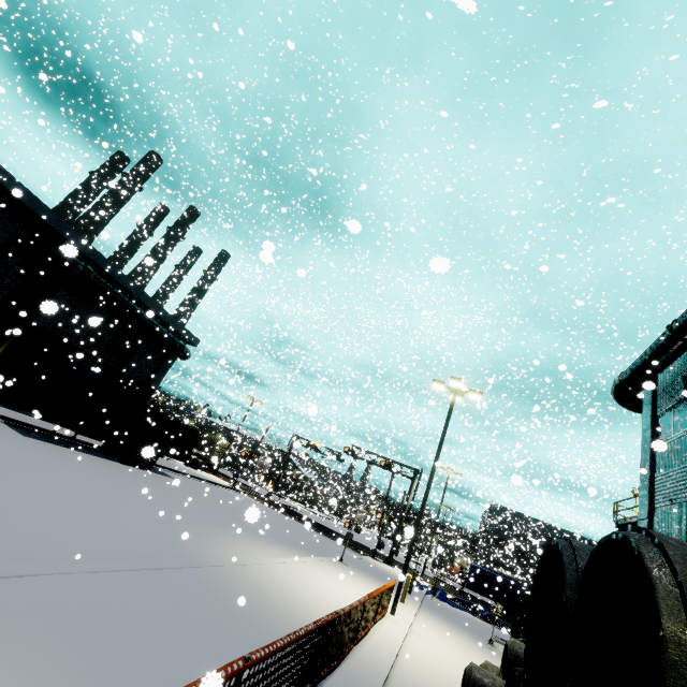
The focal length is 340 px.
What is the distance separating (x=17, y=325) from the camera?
20.7 m

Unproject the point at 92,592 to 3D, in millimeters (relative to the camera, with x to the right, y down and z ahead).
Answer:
(-4053, 4018, 5555)

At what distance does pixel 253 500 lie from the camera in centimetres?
3597

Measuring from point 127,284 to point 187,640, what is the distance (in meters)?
25.3

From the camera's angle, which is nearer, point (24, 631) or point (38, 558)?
point (24, 631)

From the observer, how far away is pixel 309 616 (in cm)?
896

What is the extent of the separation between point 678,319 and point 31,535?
2091cm

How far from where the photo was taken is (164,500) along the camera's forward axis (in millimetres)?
16266

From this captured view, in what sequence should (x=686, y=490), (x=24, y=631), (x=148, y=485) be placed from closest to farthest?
(x=24, y=631), (x=686, y=490), (x=148, y=485)

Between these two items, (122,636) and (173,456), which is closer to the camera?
(122,636)

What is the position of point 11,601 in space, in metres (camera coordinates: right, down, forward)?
(-4.33, 3.37, 4.48)

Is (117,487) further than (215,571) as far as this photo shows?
Yes

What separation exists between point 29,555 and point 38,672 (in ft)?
12.4

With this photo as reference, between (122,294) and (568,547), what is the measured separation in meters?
29.9

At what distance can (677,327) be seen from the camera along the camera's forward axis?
13312 millimetres

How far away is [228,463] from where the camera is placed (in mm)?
75562

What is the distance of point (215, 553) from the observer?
460 inches

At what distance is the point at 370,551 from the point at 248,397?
888 inches

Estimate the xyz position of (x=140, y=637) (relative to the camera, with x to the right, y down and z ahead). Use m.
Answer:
(-2.94, 4.25, 4.97)

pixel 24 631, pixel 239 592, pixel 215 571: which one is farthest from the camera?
pixel 215 571

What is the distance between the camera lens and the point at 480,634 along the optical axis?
18562 millimetres

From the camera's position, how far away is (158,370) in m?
29.8

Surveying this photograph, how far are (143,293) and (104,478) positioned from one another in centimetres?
1552
